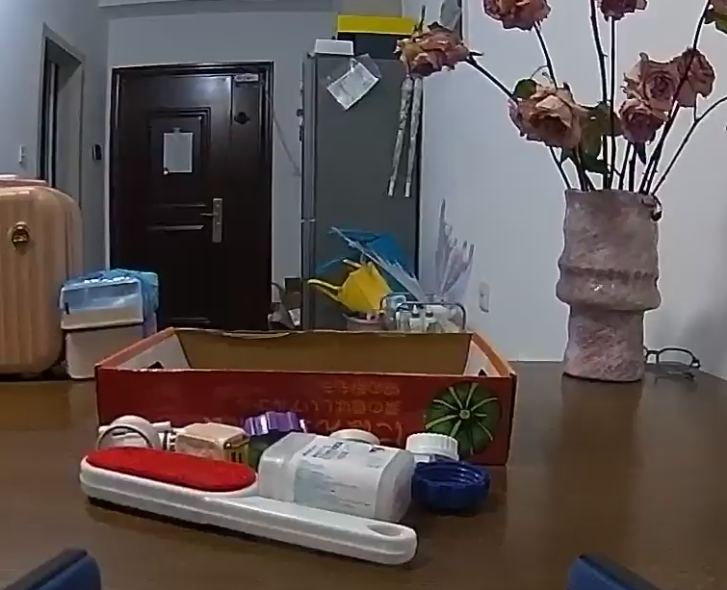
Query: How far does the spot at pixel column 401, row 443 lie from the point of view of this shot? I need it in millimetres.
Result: 529
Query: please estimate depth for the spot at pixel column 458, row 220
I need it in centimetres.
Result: 264.5
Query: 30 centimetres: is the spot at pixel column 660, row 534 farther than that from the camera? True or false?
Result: true
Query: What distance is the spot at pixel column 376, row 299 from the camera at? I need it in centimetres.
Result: 295.7
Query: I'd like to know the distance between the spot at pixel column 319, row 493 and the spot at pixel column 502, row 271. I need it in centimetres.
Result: 173.9
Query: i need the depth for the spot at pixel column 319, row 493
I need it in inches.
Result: 15.8
